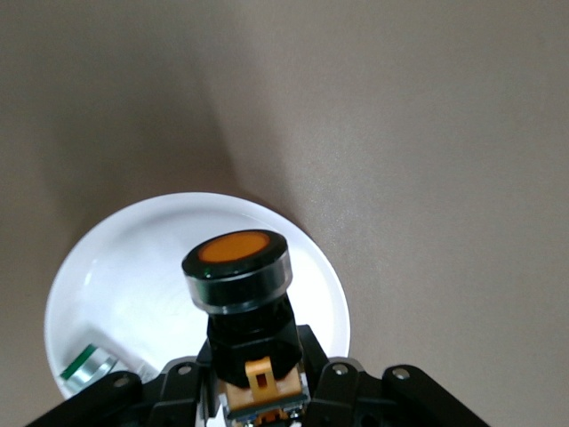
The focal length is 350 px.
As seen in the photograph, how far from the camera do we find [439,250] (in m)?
0.23

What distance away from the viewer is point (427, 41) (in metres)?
0.20

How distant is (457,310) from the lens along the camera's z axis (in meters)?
0.24

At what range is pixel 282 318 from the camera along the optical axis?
0.407 feet

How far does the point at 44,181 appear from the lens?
203 millimetres

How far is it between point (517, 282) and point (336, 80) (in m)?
0.18

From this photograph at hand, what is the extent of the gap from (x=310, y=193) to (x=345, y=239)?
0.124ft

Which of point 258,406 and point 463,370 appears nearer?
point 258,406

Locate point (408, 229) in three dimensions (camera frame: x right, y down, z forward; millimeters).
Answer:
(79, 10, 224)

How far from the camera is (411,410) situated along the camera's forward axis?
0.09m

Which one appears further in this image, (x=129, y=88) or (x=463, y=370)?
(x=463, y=370)

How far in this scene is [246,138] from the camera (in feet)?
0.68

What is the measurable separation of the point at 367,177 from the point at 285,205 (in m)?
0.05

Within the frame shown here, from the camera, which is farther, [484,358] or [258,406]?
[484,358]

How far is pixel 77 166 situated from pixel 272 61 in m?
0.13

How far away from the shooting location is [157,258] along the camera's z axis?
21.6 centimetres

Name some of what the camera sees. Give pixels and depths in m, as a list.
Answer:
- pale pink plate [133,258]: 0.215 m
- orange switch [236,267]: 0.114 m

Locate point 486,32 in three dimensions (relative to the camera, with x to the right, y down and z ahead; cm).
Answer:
(11.9, -10.9, 20.3)
